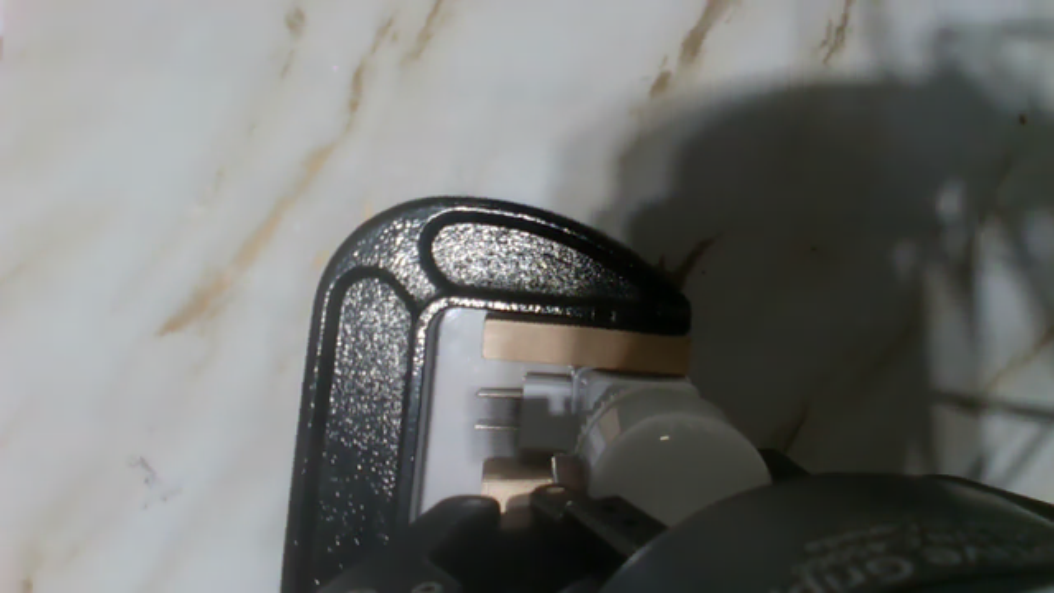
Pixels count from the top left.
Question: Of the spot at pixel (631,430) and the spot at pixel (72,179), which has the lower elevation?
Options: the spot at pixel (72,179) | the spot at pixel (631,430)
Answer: the spot at pixel (72,179)

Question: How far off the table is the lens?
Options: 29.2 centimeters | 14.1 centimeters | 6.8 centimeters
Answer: 29.2 centimeters

